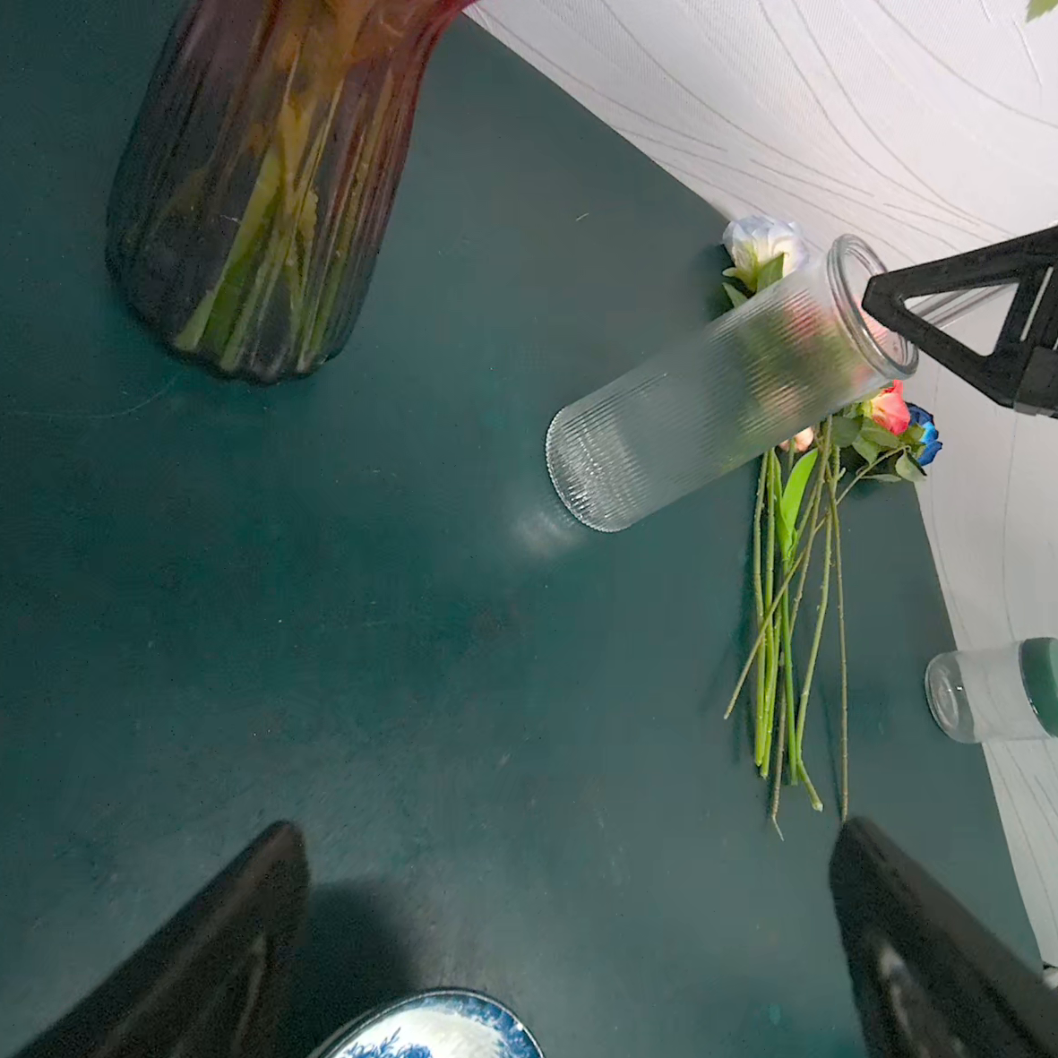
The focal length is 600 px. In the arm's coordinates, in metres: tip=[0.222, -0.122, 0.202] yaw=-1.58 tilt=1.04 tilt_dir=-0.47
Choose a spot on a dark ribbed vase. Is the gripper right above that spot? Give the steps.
Dark ribbed vase: pixel (257, 186)
Going straight down, the gripper lands at: (270, 827)
Offset right in the image: about -0.062 m
Offset up in the image: about 0.193 m
Image right, in the arm's axes = (cos(yaw), sin(yaw)) = (cos(-1.58), sin(-1.58)) = (-0.009, -1.000)
Image up, in the arm's axes = (-sin(yaw), cos(yaw)) = (1.000, -0.009)
Move = offset right * image right + offset up * image up = -0.062 * (-0.009, -1.000) + 0.193 * (1.000, -0.009) = (0.194, 0.060) m
Goal = tip + move = (0.222, -0.122) + (0.194, 0.060) = (0.416, -0.062) m
Distance to move = sqrt(0.194^2 + 0.060^2) = 0.203 m
Lined up (within 0.02 m)? 0.203 >= 0.02, so no
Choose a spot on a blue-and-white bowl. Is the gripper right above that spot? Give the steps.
Blue-and-white bowl: pixel (434, 1037)
Going straight down, the gripper lands at: (270, 827)
Offset right in the image: about 0.063 m
Offset up in the image: about -0.067 m
Image right, in the arm's axes = (cos(yaw), sin(yaw)) = (cos(-1.58), sin(-1.58)) = (-0.009, -1.000)
Image up, in the arm's axes = (-sin(yaw), cos(yaw)) = (1.000, -0.009)
Move = offset right * image right + offset up * image up = 0.063 * (-0.009, -1.000) + (-0.067) * (1.000, -0.009) = (-0.068, -0.062) m
Goal = tip + move = (0.222, -0.122) + (-0.068, -0.062) = (0.154, -0.184) m
Distance to move = sqrt((-0.068)^2 + (-0.062)^2) = 0.092 m
Lined up (within 0.02 m)? 0.092 >= 0.02, so no
